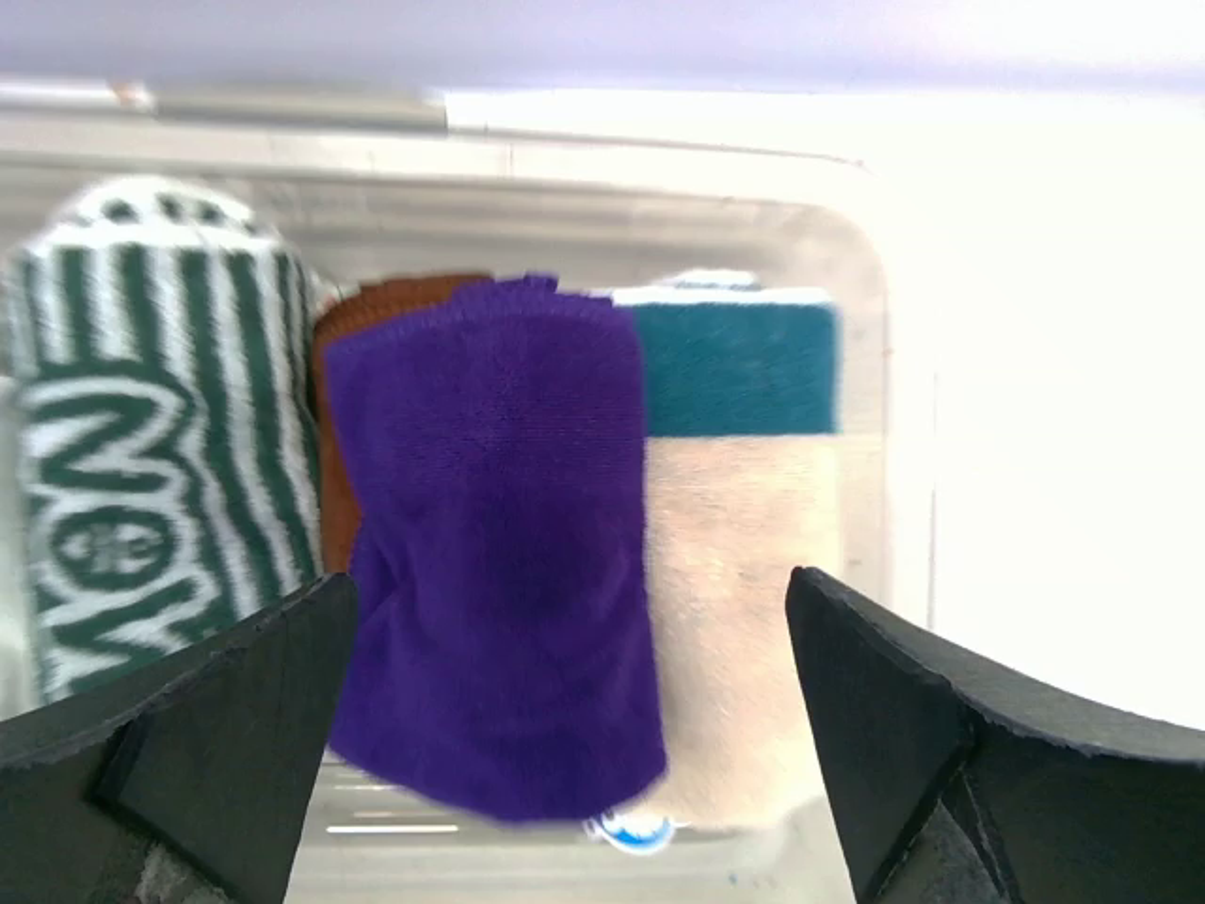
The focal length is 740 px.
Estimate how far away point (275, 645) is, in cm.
11.0
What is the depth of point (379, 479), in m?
0.211
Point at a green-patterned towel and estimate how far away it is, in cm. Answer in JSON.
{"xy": [160, 311], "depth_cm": 23.6}
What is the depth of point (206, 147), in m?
0.284
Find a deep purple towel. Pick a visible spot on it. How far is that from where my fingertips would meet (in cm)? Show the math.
Where the fingertips would meet: at (574, 579), depth: about 14.8 cm
Deep purple towel: at (499, 692), depth: about 20.2 cm
Forward = object depth - fingertip depth = 20.2 - 14.8 = 5.4 cm
Right of the fingertips: about -2.4 cm
Down from the fingertips: about 4.0 cm
Total distance = sqrt(forward^2 + right^2 + down^2) = sqrt(5.4^2 + (-2.4)^2 + 4.0^2) = 7.1 cm
